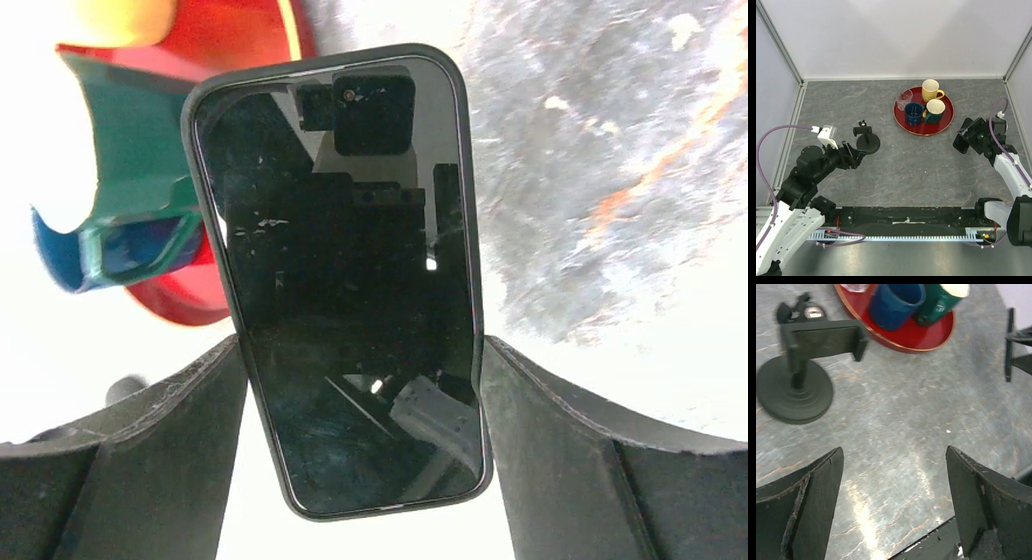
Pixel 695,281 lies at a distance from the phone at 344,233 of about 141 millimetres.
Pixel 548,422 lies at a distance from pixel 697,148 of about 139 millimetres.
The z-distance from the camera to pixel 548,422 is 90 millimetres.
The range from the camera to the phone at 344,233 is 129 millimetres.
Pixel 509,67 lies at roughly 200 millimetres from the camera.
